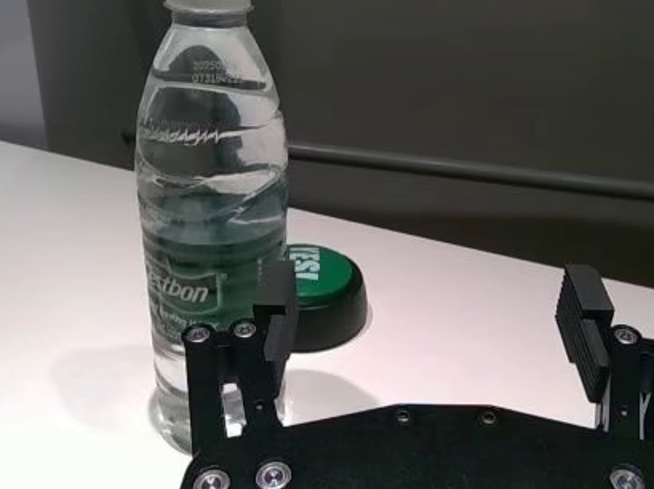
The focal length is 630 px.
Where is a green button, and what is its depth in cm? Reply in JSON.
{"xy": [322, 269], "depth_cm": 39.1}
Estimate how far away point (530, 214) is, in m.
1.02
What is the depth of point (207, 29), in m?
0.22
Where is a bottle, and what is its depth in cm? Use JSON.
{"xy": [211, 149], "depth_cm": 22.5}
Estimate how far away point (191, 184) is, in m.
0.23
